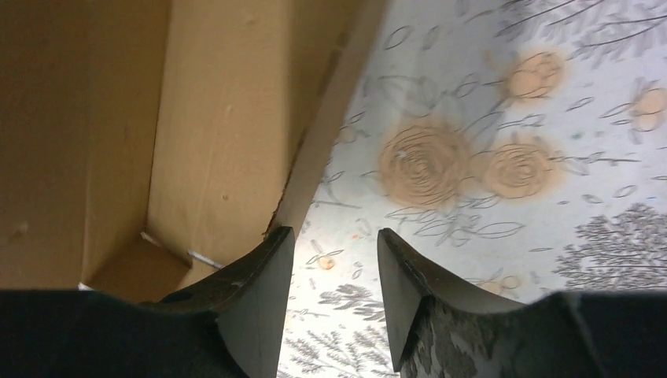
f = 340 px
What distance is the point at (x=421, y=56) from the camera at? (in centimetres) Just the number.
13.9
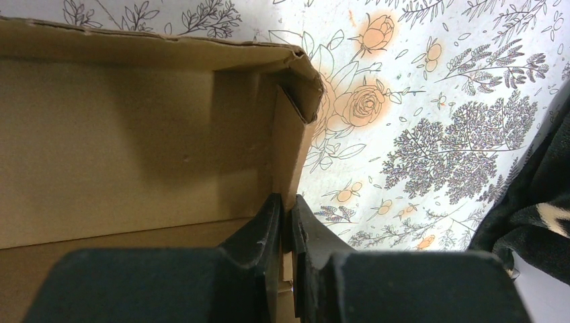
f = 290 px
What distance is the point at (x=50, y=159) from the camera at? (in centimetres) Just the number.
12.4
